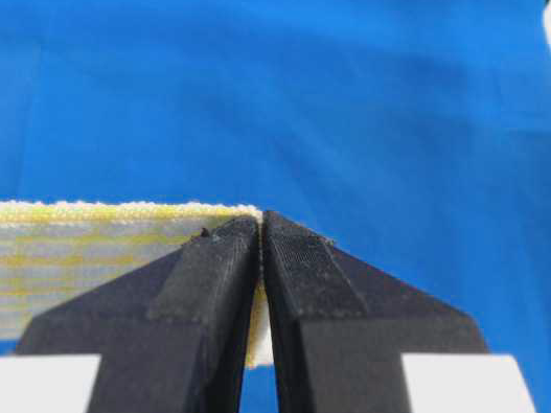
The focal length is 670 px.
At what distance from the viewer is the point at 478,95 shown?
0.409 meters

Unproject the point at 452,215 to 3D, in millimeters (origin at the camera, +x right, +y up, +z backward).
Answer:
(96, -5, -365)

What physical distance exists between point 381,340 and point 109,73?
11.62 inches

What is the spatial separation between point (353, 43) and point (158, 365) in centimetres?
35.1

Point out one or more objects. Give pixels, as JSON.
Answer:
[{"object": "hem", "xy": [59, 264]}]

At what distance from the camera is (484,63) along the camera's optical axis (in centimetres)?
42.3

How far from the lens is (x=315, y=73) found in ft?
1.262

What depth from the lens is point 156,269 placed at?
11.3cm

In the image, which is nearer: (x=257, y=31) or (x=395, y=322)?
(x=395, y=322)

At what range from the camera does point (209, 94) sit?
0.359 m

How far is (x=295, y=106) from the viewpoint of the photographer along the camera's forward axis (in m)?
0.370

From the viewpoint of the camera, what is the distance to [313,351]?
82mm

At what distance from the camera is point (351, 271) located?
4.48 inches

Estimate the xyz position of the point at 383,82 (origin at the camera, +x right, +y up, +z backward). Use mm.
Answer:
(64, 74, -395)

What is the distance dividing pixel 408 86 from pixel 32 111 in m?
0.213

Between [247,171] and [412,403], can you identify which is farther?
[247,171]
